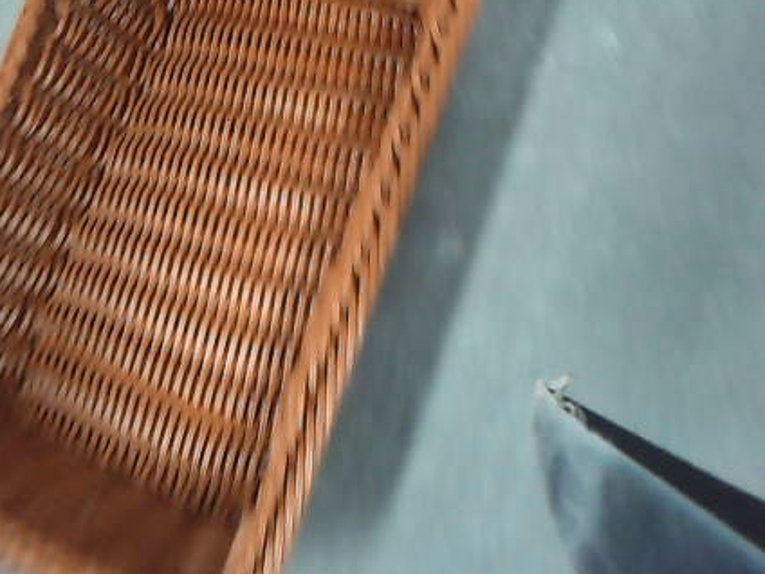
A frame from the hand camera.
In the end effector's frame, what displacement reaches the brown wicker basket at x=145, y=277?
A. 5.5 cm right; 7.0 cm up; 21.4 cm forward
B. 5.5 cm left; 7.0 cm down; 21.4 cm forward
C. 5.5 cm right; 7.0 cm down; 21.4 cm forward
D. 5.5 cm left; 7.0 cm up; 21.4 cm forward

B. 5.5 cm left; 7.0 cm down; 21.4 cm forward

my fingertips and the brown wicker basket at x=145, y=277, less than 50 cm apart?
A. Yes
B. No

A. Yes

